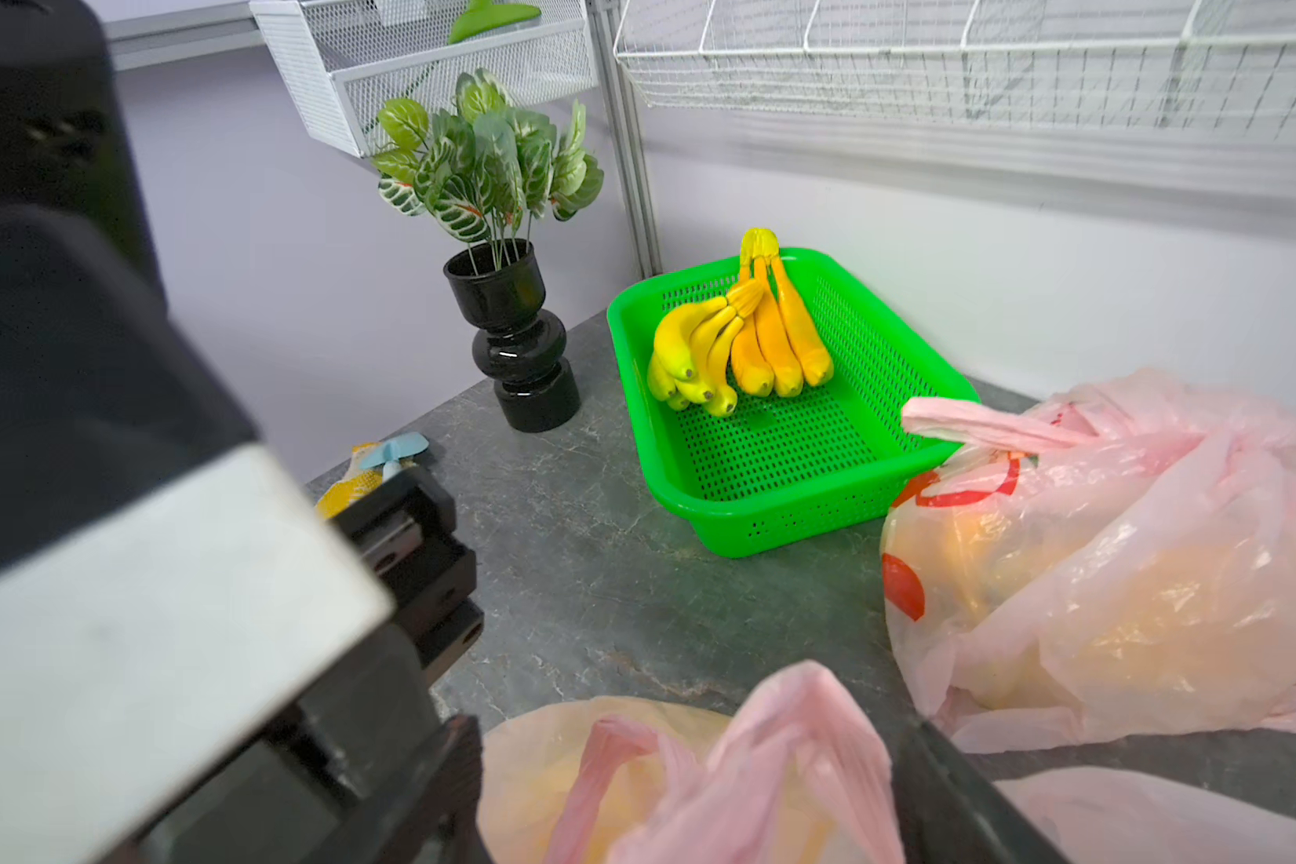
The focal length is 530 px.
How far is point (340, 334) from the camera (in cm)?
59.5
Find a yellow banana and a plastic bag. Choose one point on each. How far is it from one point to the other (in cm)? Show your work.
Yellow banana: at (805, 340), depth ≈ 57.2 cm
Plastic bag: at (1129, 572), depth ≈ 24.9 cm
Difference in the image plane ≈ 18.2 cm
Depth difference = 57.2 − 24.9 = 32.3 cm
Total distance = √(difference in the image plane² + depth difference²) = √(18.2² + 32.3²) = 37.1 cm
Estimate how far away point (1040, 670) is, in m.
0.277
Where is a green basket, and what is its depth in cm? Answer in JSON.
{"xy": [831, 438], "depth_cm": 53.1}
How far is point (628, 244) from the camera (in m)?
0.855
